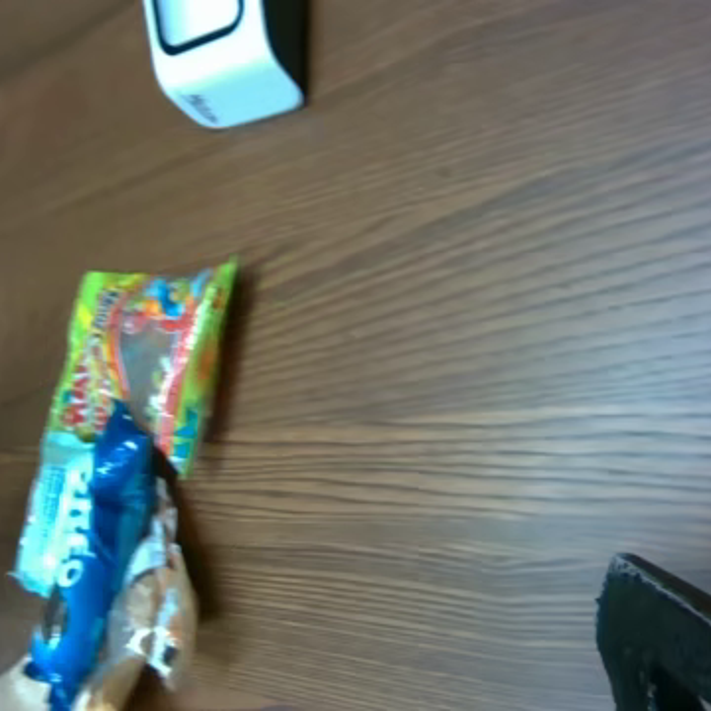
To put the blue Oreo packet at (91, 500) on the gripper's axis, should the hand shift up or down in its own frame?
down
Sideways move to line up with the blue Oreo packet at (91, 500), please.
left: 12.6 centimetres
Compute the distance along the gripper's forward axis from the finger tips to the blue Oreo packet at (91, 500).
roughly 25.9 centimetres
